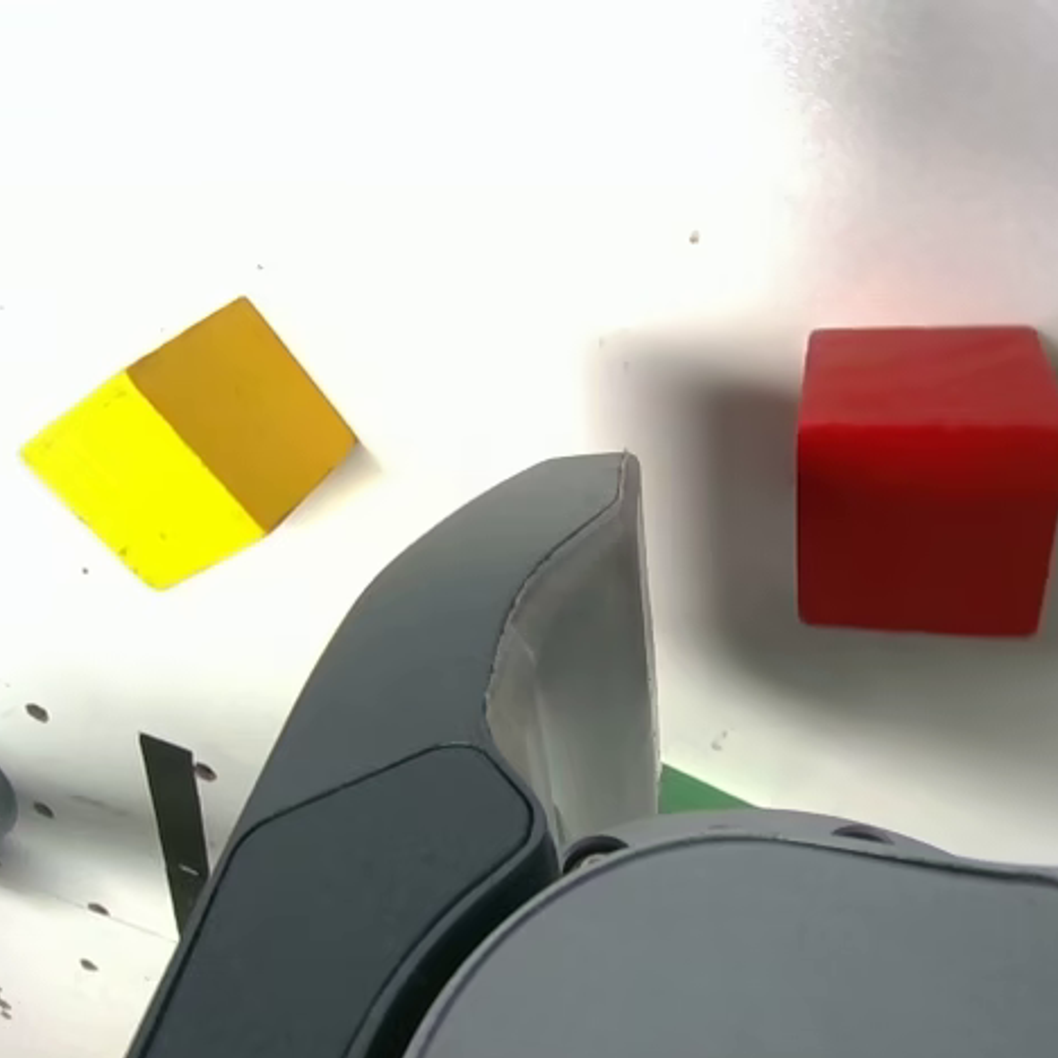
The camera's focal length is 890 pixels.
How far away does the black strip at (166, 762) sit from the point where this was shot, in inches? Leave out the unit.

12.1

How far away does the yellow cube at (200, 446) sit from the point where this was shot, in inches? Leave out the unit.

6.7

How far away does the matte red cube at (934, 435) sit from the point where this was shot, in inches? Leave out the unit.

5.2

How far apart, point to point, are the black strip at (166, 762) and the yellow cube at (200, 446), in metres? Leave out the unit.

0.185

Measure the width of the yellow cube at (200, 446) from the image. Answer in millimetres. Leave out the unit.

39

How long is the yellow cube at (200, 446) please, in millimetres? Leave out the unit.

55

